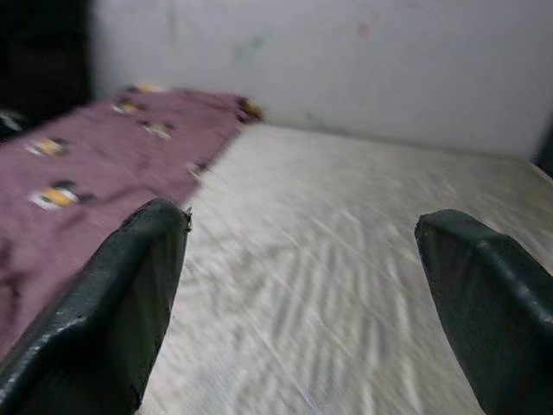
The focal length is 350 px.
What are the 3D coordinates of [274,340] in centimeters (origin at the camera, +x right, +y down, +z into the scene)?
(-0.5, 19.8, 51.8)

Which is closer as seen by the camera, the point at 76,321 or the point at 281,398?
the point at 76,321

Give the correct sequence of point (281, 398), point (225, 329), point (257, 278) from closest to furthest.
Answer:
point (281, 398) < point (225, 329) < point (257, 278)

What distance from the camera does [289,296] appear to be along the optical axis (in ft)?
1.955

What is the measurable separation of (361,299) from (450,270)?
55.0 centimetres

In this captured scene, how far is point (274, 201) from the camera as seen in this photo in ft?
2.837

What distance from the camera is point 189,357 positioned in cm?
48.2

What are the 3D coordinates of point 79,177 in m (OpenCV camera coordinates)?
(-0.487, -0.069, 0.863)

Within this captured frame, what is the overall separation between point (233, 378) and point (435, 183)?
32.38 inches

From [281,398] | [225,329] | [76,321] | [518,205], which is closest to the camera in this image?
[76,321]

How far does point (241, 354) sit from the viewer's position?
492 millimetres

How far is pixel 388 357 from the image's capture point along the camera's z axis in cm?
50.9

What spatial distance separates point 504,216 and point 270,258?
2.089 ft

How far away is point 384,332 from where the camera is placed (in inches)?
21.58

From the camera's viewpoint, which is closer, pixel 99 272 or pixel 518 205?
pixel 99 272

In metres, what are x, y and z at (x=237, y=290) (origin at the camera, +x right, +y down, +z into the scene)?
(-0.068, 0.145, 0.598)

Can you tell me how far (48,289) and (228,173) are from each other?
1.785 feet

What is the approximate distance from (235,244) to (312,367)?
11.76 inches

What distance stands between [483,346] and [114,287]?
2.88 inches

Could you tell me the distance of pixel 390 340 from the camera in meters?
0.537

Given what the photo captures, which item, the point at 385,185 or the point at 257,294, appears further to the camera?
the point at 385,185

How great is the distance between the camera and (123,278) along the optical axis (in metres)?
0.063

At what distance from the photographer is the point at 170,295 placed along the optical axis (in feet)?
0.287
